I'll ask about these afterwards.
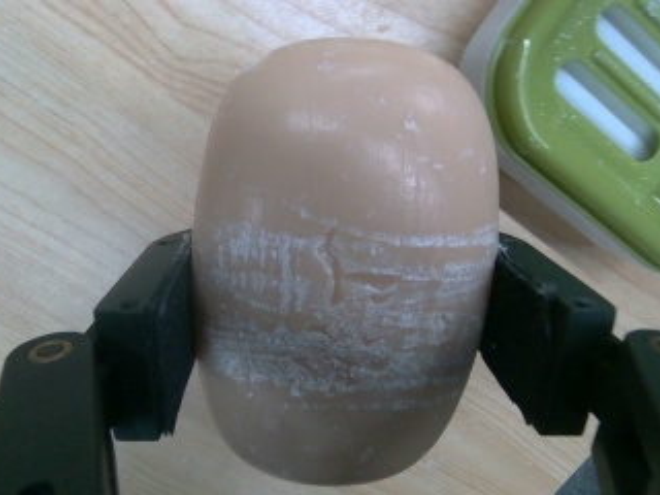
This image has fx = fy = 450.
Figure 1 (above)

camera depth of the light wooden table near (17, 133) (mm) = 124
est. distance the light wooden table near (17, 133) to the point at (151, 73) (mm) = 43
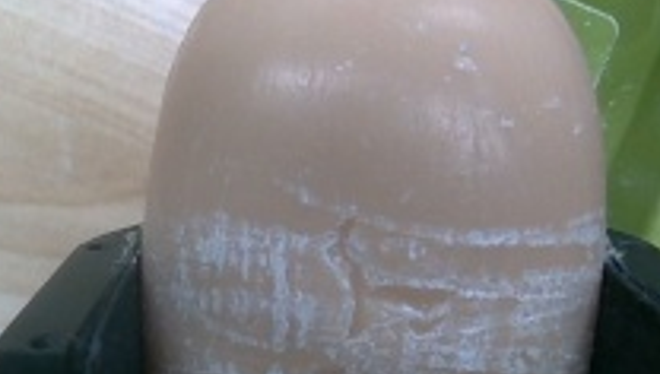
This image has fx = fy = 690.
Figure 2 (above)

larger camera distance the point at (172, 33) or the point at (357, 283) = point at (172, 33)
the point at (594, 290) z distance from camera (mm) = 83
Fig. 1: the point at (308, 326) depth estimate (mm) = 76
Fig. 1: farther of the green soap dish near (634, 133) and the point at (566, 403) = green soap dish near (634, 133)
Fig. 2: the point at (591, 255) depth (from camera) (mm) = 81
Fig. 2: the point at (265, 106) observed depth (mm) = 73
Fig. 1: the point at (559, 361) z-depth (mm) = 72
